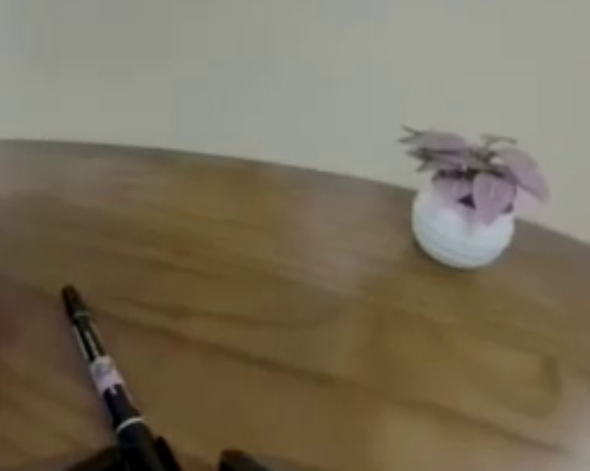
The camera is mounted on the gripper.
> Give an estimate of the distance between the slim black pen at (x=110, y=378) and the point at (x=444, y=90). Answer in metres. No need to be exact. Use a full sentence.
The straight-line distance between the slim black pen at (x=110, y=378) and the point at (x=444, y=90) is 0.31 m.
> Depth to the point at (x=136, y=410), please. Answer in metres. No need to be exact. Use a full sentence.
The camera is separated from the point at (x=136, y=410) by 0.11 m.
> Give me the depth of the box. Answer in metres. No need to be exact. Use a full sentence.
I'd need a view that shows the box, and this one doesn't.
